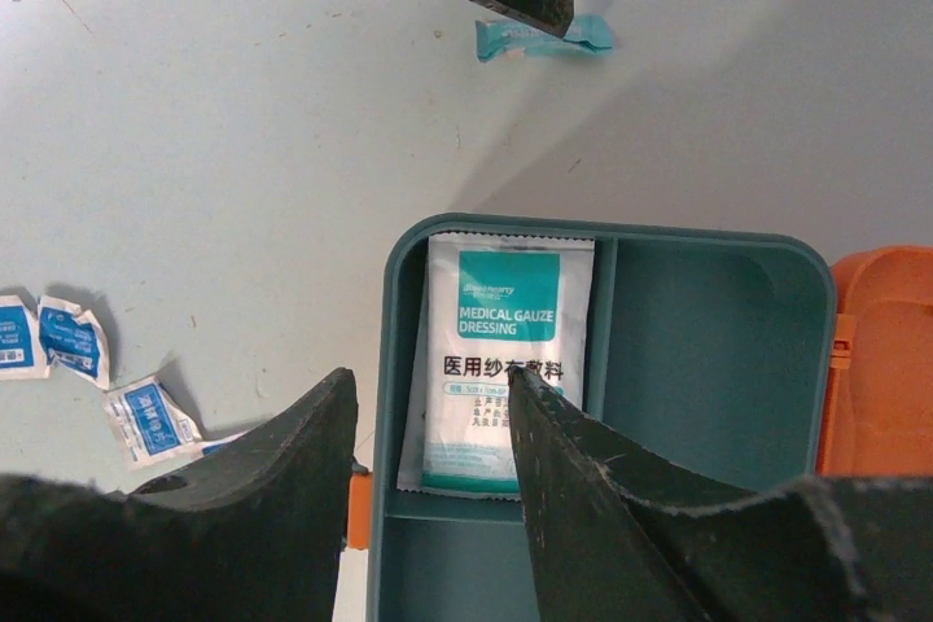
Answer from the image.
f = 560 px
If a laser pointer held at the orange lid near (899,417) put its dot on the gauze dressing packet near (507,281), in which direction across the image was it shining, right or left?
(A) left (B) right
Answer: (A)
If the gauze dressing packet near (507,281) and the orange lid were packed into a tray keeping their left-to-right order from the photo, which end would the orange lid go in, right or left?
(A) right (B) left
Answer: (A)
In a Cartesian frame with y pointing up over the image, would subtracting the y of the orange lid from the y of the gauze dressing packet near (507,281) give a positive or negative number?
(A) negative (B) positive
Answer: (B)
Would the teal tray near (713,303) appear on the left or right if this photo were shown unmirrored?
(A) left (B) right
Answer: (B)
